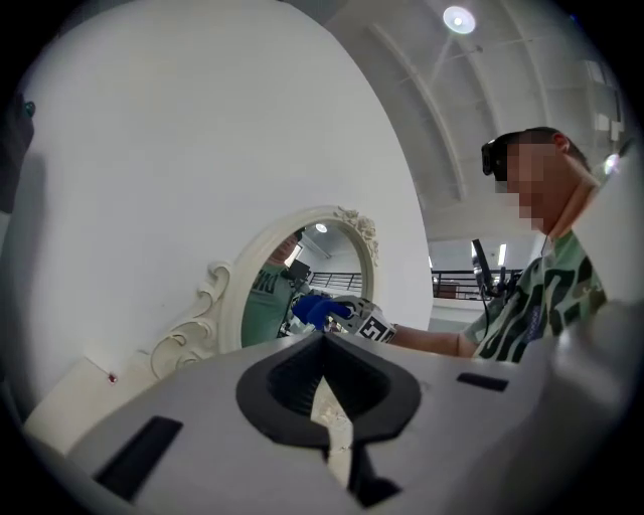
As seen in the photo, which lies farther from the camera: the spot at <234, 196> or the cloth at <319, 309>? Tell me briefly.
Answer: The cloth at <319, 309>, by depth.
From where the camera sits, does the spot at <279, 268> lie nearer than the spot at <418, 247>?
Answer: yes
Figure out whether the spot at <306, 126> or the spot at <444, 162> is nearer the camera. Tell me briefly.
Answer: The spot at <306, 126> is closer to the camera.
Need the closer of the spot at <370, 371> and the spot at <289, 231> to the camera. Tell me briefly.
Answer: The nearer one is the spot at <370, 371>.
